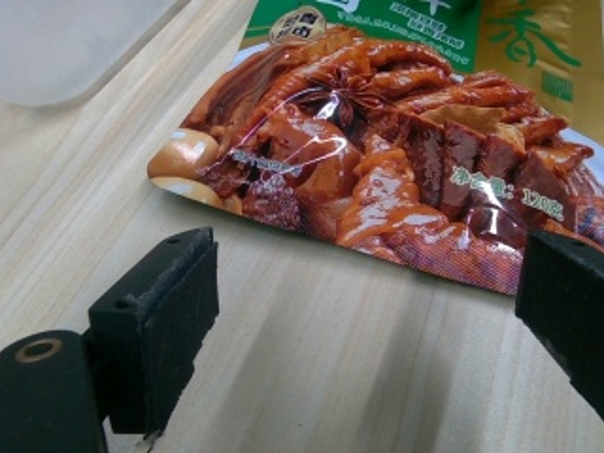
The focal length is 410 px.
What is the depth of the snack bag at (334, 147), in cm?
15.8
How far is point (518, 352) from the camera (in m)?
0.127
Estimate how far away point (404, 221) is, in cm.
13.7
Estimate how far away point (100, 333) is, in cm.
6.4
